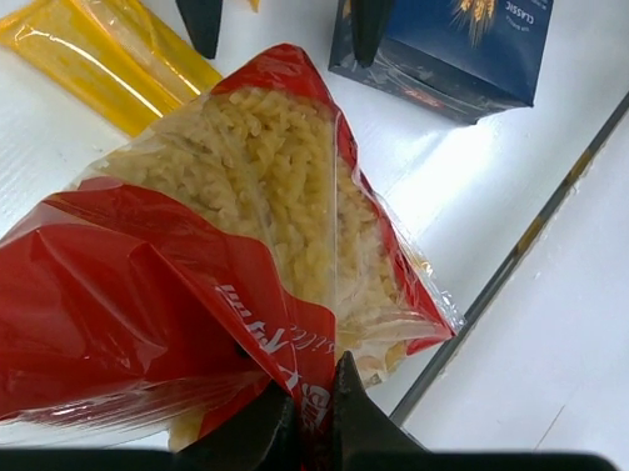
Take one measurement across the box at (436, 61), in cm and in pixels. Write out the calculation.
True size ≈ 15.2 cm
Endpoints: (330, 61), (540, 61)
Apparent size = 540 - 330 = 210 px
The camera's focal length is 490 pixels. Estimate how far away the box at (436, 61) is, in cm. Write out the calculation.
Depth = focal length × true size / apparent size = 490 × 15.2 / 210 = 35.5 cm
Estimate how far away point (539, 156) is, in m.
0.457
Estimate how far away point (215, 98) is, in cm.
17.1
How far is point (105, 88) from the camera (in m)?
0.279
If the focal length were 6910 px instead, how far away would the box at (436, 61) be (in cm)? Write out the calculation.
Depth = focal length × true size / apparent size = 6910 × 15.2 / 210 = 500.2 cm
